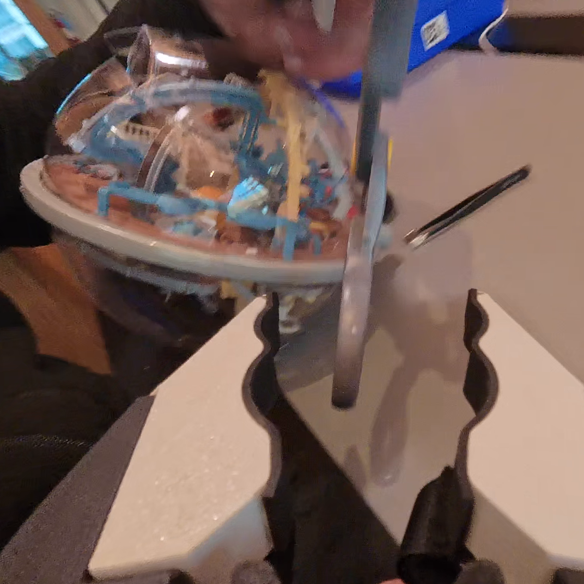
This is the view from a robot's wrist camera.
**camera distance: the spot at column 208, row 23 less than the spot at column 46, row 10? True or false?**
true

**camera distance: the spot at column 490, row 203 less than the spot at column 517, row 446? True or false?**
false

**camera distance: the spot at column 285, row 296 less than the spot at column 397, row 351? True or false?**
true

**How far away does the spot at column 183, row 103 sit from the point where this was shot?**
Looks like 24.0 cm.

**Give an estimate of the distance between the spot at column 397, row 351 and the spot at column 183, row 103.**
It's about 18.3 cm.

